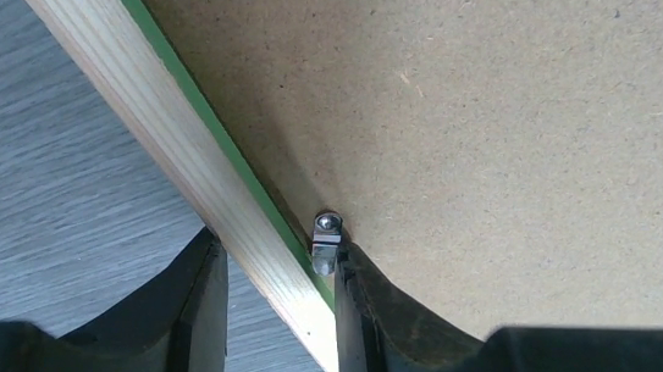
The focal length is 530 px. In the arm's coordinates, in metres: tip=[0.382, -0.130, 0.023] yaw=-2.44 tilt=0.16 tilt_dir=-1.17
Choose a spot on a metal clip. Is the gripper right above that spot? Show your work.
Metal clip: at (329, 218)
Going straight down, the gripper lands at: (286, 247)
Error right in the picture ≈ 0.011 m
Error up in the picture ≈ 0.012 m
Picture right, in the arm's axes = (cos(yaw), sin(yaw)) = (cos(-2.44), sin(-2.44)) = (-0.764, -0.645)
Picture up, in the arm's axes = (-sin(yaw), cos(yaw)) = (0.645, -0.764)
Move = error right × picture right + error up × picture up = 0.011 × (-0.764, -0.645) + 0.012 × (0.645, -0.764) = (-0.001, -0.016) m
Target = tip + move = (0.382, -0.130) + (-0.001, -0.016) = (0.381, -0.146) m
Distance to move = √((-0.001)² + (-0.016)²) = 0.016 m
Lined up (within 0.02 m)? 0.016 < 0.02, so yes
